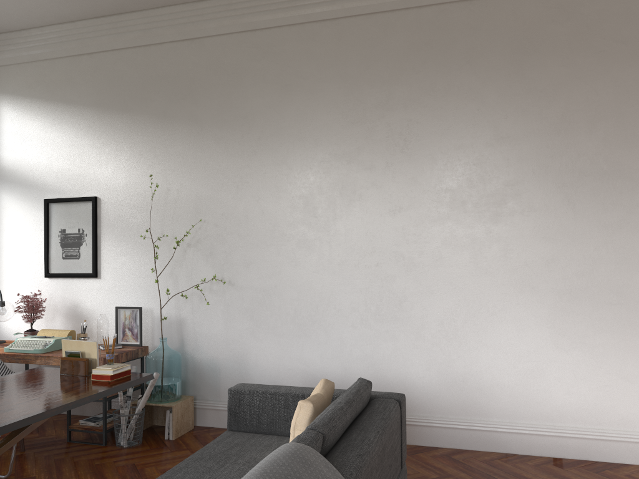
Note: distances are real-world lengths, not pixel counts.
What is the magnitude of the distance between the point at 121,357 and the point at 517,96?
156 inches

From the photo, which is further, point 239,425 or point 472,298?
point 472,298

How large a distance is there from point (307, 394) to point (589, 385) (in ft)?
7.23

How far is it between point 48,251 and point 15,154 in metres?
1.13

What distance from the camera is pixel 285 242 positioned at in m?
4.97

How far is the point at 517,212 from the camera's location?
4.39m

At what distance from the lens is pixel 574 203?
4.27m

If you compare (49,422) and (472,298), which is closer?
(472,298)

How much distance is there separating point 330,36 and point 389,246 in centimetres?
191

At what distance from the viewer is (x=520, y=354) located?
4378mm

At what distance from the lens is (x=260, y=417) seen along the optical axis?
3.83 meters

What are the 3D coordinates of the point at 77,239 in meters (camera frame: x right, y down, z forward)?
(-2.45, -0.13, 5.61)

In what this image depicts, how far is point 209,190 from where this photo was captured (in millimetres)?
5192

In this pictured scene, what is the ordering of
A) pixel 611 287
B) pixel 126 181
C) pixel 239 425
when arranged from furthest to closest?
pixel 126 181, pixel 611 287, pixel 239 425

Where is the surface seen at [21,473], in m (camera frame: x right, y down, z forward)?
(-2.19, 1.63, 4.06)

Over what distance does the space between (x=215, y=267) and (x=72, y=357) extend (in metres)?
1.59

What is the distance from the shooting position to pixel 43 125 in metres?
5.76

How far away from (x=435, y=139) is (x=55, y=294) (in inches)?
161

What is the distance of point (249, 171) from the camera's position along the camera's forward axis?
16.6 ft

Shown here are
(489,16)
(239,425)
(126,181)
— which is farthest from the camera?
(126,181)

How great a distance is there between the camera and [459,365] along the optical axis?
14.8ft

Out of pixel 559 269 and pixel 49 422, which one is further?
pixel 49 422

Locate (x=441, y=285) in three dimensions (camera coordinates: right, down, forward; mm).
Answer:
(1006, 279, 4562)
